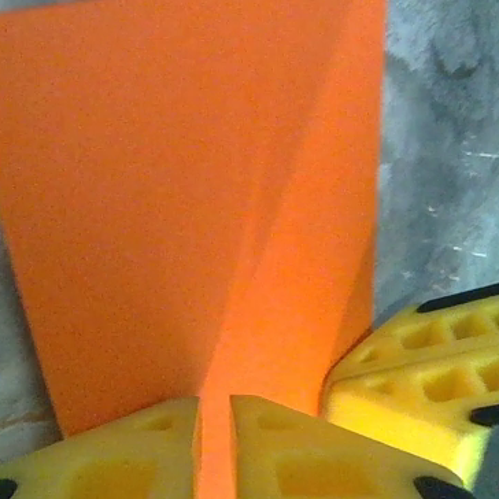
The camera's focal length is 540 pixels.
> What does the arm have to do, in the gripper's frame, to bring its fingertips to the folded bright orange paper sheet at x=158, y=167? Use centimeters. Count right and down and forward as positive.
[-0.8, -4.5, +0.7]
